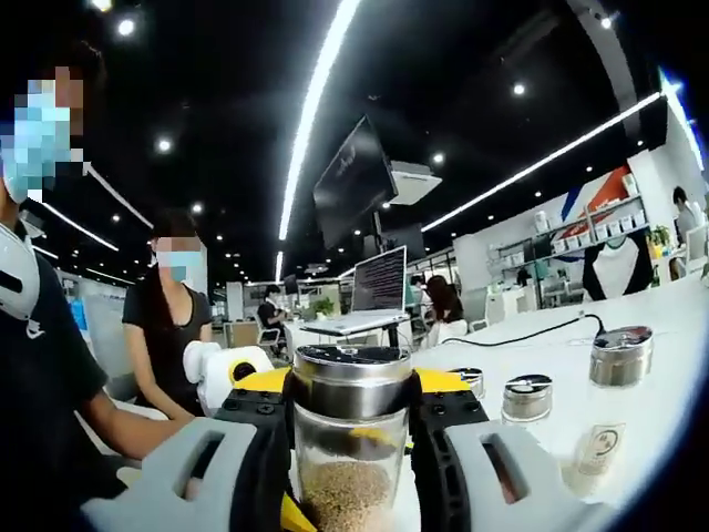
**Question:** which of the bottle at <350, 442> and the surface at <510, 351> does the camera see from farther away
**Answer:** surface at <510, 351>

